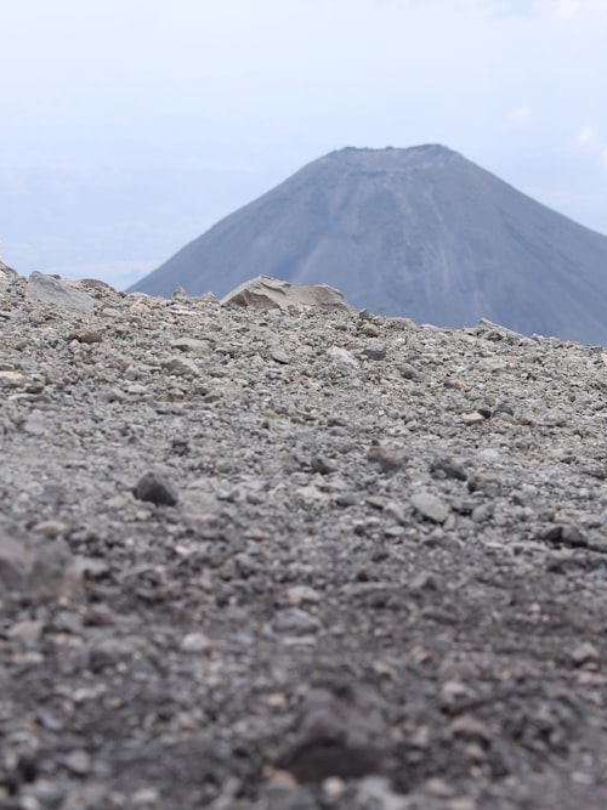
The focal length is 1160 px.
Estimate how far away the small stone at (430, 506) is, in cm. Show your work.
Endpoints: (410, 497), (449, 516)
Physical size ~ 27.7 cm
Size in pixels = sqrt((449 - 410)**2 + (516 - 497)**2) = 43 px
Distance from the camera = focal length * physical size / size in pixels = 1160 * 27.7 / 43 = 747.3 cm
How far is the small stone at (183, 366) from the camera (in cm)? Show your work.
Endpoints: (161, 365), (200, 371)
Physical size ~ 37.0 cm
Size in pixels = sqrt((200 - 161)**2 + (371 - 365)**2) = 39 px
Distance from the camera = focal length * physical size / size in pixels = 1160 * 37.0 / 39 = 1100.5 cm
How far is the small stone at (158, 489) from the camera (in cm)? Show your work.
Endpoints: (132, 492), (177, 492)
Physical size ~ 26.7 cm
Size in pixels = 177 - 132 = 45 px
Distance from the camera = focal length * physical size / size in pixels = 1160 * 26.7 / 45 = 688.3 cm
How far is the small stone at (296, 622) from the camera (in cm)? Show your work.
Endpoints: (270, 622), (321, 622)
Physical size ~ 24.2 cm
Size in pixels = 321 - 270 = 51 px
Distance from the camera = focal length * physical size / size in pixels = 1160 * 24.2 / 51 = 550.4 cm
